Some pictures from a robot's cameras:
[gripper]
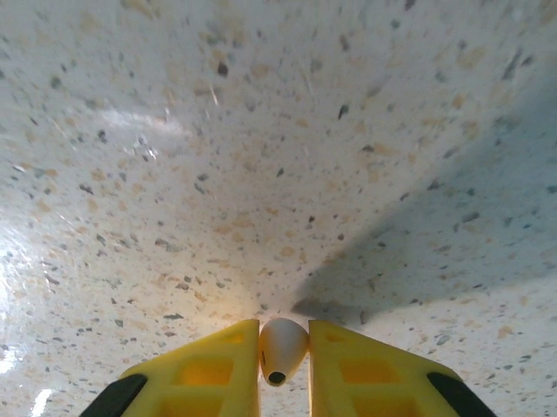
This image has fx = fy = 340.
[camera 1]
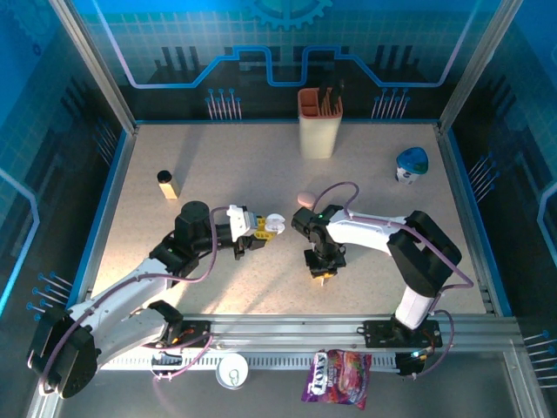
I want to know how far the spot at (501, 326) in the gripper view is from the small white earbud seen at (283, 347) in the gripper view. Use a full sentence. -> A straight line from the spot at (501, 326) in the gripper view to the small white earbud seen at (283, 347) in the gripper view would be 6.2 centimetres long.
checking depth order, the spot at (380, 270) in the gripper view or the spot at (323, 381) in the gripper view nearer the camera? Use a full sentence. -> When the spot at (380, 270) in the gripper view and the spot at (323, 381) in the gripper view are compared by distance to the camera, the closer is the spot at (323, 381) in the gripper view.
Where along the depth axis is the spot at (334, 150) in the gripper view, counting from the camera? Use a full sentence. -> The range from the camera to the spot at (334, 150) in the gripper view is 6.5 centimetres.
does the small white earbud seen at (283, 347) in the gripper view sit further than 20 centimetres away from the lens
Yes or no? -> No
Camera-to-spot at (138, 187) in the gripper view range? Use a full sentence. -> The estimated depth of the spot at (138, 187) in the gripper view from the camera is 7.2 centimetres.
